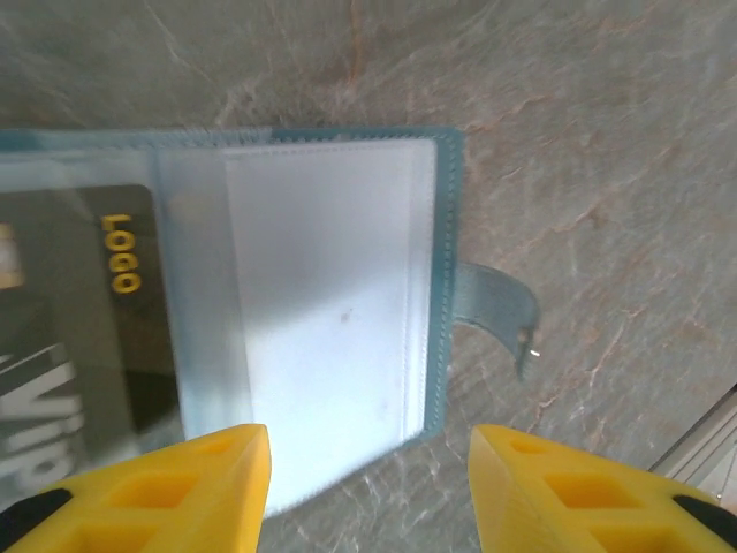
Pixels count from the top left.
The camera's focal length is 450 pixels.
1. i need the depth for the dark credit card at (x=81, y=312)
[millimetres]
83
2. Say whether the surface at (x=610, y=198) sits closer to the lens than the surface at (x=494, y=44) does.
No.
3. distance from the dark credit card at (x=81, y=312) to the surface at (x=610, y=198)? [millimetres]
204
